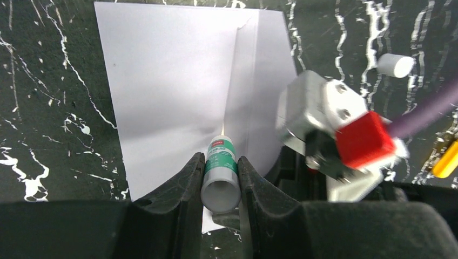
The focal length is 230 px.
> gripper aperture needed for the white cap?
20 mm
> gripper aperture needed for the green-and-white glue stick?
16 mm
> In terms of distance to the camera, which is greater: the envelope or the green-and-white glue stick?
The envelope
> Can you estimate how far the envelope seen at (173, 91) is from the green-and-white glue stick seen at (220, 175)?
93 mm
